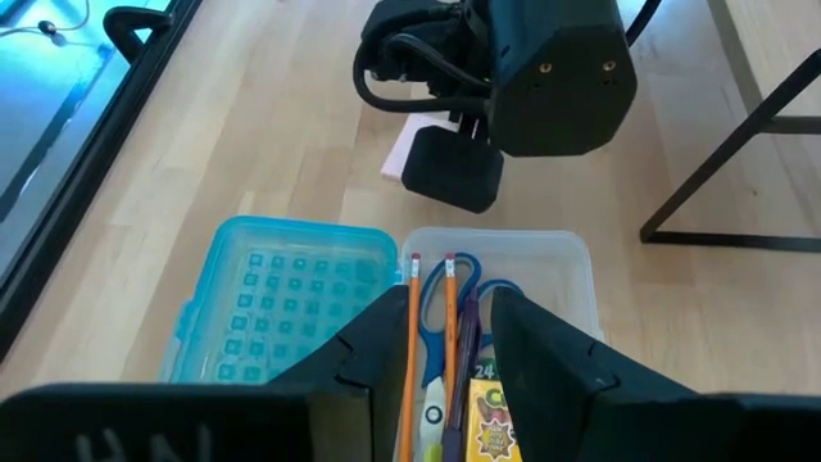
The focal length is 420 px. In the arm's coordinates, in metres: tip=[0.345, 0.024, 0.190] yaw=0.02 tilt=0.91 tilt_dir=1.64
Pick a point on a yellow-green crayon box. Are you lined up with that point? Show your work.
Yellow-green crayon box: pixel (488, 417)
Spot straight below the gripper: (449, 416)
Gap right in the image ~ 0.023 m
Gap up in the image ~ -0.002 m
Image right, in the arm's axes = (cos(yaw), sin(yaw)) = (cos(0.02), sin(0.02)) = (1.000, 0.020)
Image up, in the arm's axes = (-sin(yaw), cos(yaw)) = (-0.020, 1.000)
Move = gap right * image right + gap up * image up = 0.023 * (1.000, 0.020) + (-0.002) * (-0.020, 1.000) = (0.023, -0.002) m
Goal = tip + move = (0.345, 0.024) + (0.023, -0.002) = (0.368, 0.022) m
Length of the move = sqrt(0.023**2 + (-0.002)**2) = 0.023 m
Lined up (within 0.02 m)? 0.023 >= 0.02, so no
